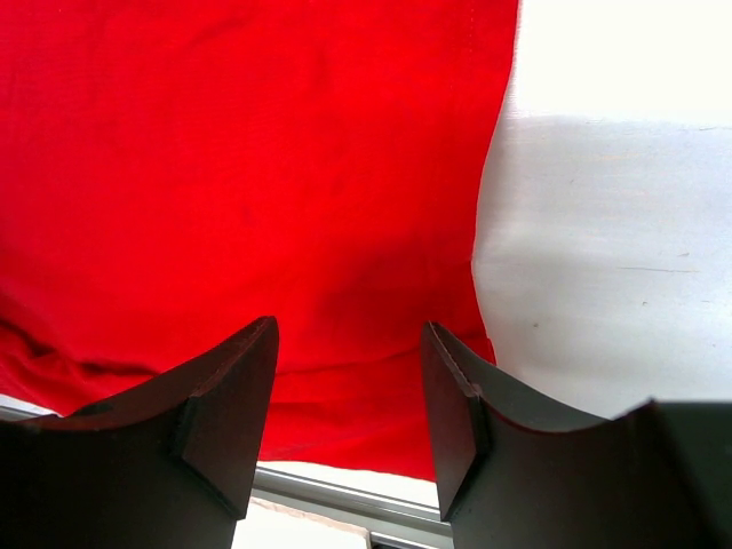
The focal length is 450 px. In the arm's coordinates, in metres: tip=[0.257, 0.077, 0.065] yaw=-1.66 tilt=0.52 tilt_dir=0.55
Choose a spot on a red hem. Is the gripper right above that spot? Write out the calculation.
Red hem: pixel (343, 453)
Where the gripper would land: (391, 266)
Error right in the image: about -0.022 m
Error up in the image: about -0.120 m
Image right, in the arm's axes = (cos(yaw), sin(yaw)) = (cos(-1.66), sin(-1.66)) = (-0.089, -0.996)
Image up, in the arm's axes = (-sin(yaw), cos(yaw)) = (0.996, -0.089)
Move = error right * image right + error up * image up = -0.022 * (-0.089, -0.996) + (-0.120) * (0.996, -0.089) = (-0.118, 0.033) m
New position = tip + move = (0.257, 0.077) + (-0.118, 0.033) = (0.139, 0.110) m
Distance to move = sqrt((-0.118)^2 + 0.033^2) = 0.123 m
Lined up (within 0.02 m)? 0.123 >= 0.02, so no
